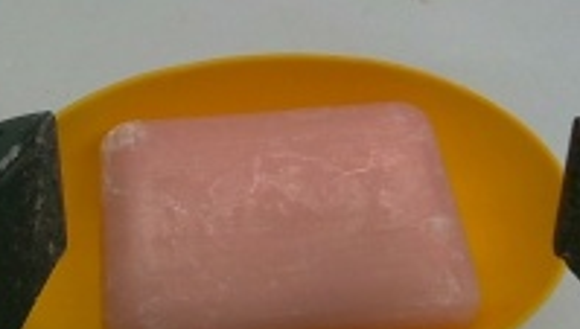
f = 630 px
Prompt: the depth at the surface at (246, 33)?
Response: 22 cm

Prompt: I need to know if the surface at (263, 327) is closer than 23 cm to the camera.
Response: yes

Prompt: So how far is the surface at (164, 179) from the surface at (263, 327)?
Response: 4 cm

